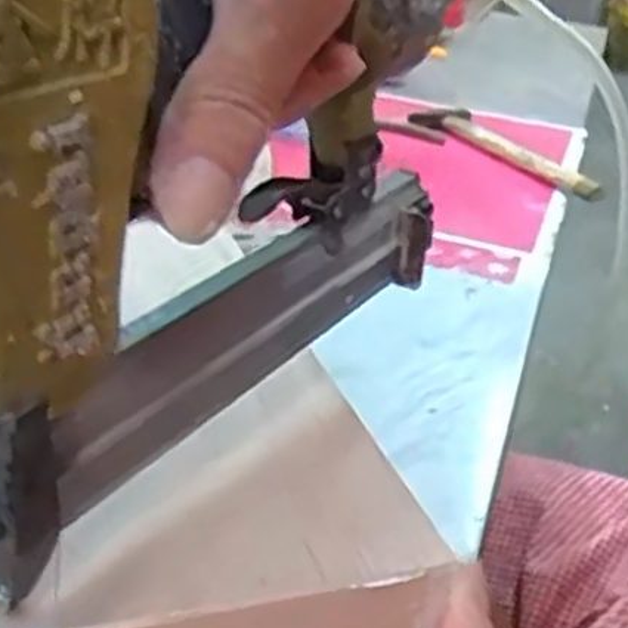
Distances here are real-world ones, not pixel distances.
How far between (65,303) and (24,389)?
0.058 ft

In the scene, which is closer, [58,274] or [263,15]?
[58,274]

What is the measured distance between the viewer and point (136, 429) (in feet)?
0.782

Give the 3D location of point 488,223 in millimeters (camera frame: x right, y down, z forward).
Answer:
(193, -100, 1055)

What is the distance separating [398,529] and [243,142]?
0.126m

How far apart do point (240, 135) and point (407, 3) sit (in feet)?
0.294

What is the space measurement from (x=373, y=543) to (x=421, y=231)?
12.7 cm

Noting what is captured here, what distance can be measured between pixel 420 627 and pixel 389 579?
25 mm

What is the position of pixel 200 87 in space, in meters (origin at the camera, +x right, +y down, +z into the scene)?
(-0.024, -0.048, 0.199)

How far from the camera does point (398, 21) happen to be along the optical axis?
0.868 feet

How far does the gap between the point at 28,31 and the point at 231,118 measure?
60 mm

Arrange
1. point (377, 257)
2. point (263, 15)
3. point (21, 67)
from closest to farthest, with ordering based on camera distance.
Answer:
point (21, 67) → point (263, 15) → point (377, 257)

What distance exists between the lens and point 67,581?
0.787 ft

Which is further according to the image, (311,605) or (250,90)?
(311,605)

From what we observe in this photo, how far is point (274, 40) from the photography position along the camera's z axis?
0.647 feet

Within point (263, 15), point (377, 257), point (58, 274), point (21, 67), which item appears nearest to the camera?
point (21, 67)

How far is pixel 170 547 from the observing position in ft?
0.846

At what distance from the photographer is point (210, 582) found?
24.7 cm

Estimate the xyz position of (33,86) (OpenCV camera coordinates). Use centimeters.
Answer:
(-4.5, -3.6, 15.0)

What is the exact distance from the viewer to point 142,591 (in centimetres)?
24.1

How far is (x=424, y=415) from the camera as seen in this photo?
0.501m

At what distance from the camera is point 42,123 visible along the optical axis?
0.153m

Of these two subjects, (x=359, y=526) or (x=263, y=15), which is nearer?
(x=263, y=15)
